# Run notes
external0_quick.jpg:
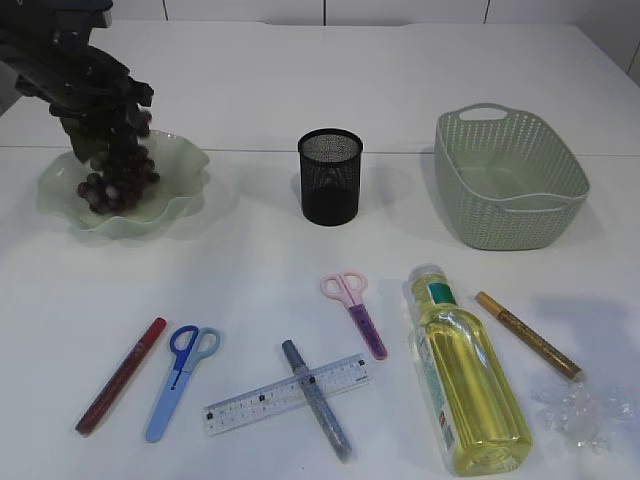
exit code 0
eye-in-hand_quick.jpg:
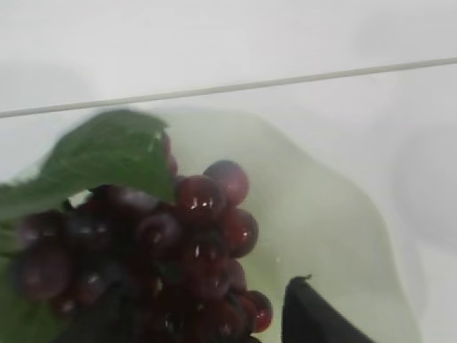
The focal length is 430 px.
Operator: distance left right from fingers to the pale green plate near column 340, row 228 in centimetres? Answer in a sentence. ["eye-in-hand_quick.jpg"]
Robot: To be in line with the pale green plate near column 340, row 228, the fingertips should slide 8.1 centimeters to the right.
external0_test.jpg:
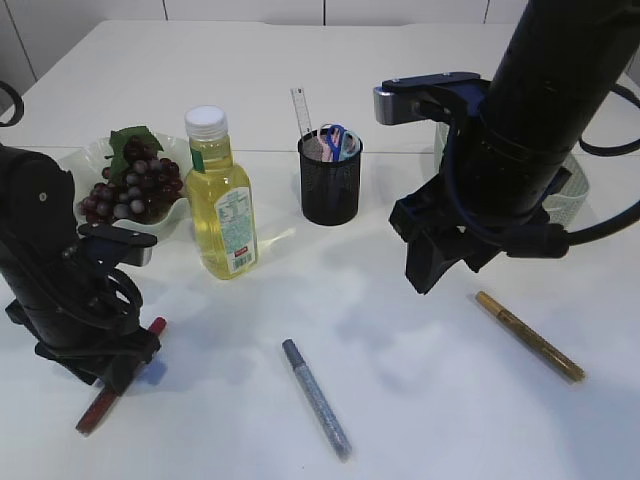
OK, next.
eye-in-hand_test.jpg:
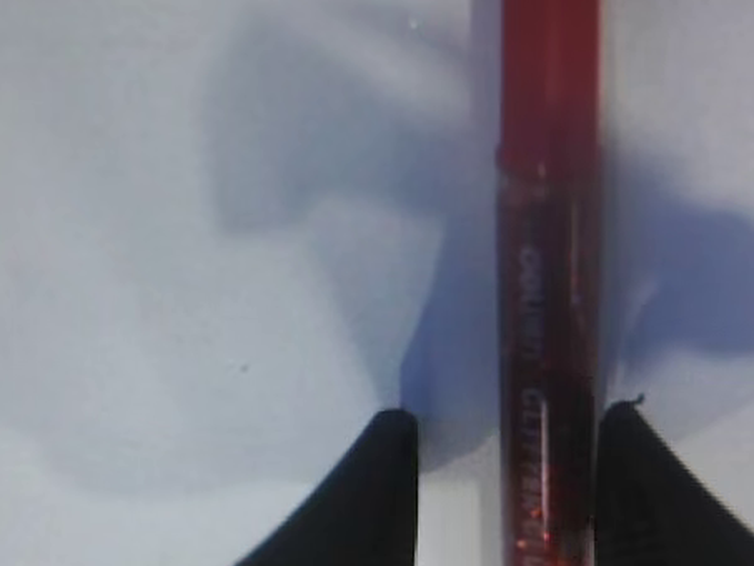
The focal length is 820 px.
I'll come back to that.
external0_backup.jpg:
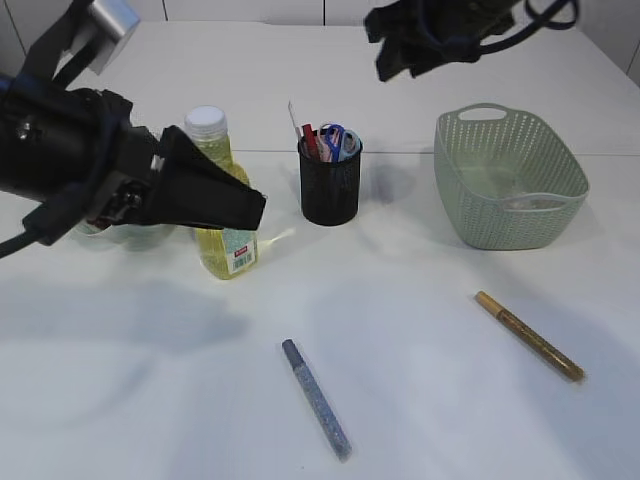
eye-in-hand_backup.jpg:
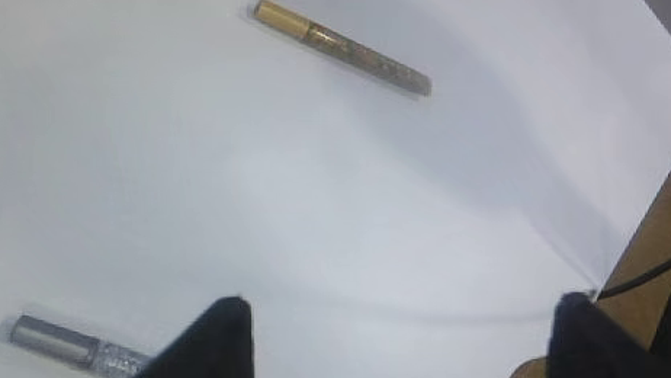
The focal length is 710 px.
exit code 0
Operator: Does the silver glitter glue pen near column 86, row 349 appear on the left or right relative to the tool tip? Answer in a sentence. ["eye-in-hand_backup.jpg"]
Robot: Compared with the jaws, the silver glitter glue pen near column 86, row 349 is off to the left.
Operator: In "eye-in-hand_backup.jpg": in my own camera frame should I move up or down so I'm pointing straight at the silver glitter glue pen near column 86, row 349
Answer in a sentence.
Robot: Pointing the TCP at the silver glitter glue pen near column 86, row 349 means moving it in the image down.
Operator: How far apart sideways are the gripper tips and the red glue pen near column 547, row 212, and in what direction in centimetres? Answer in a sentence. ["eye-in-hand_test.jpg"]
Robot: The sideways correction needed to align the end effector with the red glue pen near column 547, row 212 is 0.5 centimeters to the right.
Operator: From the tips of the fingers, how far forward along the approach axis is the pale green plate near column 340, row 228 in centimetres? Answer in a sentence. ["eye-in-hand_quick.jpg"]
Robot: For the fingertips to be even with the pale green plate near column 340, row 228, the arm must advance 13.6 centimeters.
